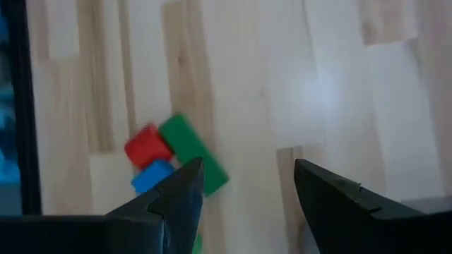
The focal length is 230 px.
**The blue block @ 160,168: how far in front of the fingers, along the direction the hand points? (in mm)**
69 mm

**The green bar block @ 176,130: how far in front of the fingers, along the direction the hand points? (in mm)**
89 mm

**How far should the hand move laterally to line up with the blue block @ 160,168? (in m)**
left 0.067 m

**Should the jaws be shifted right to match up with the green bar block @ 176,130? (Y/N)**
N

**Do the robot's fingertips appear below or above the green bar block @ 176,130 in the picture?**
below

